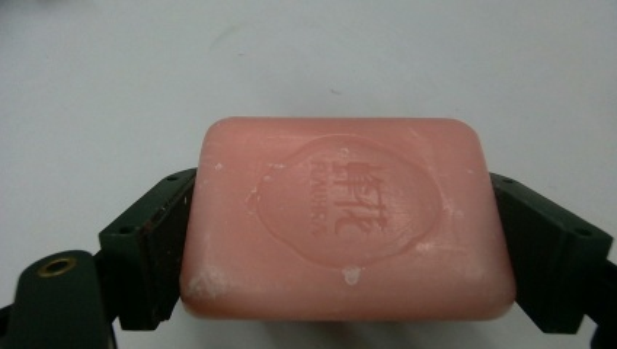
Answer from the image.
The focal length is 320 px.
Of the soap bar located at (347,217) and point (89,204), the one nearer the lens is the soap bar located at (347,217).
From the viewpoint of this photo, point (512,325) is 10.2 cm away.
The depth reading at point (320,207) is 7.3 cm.
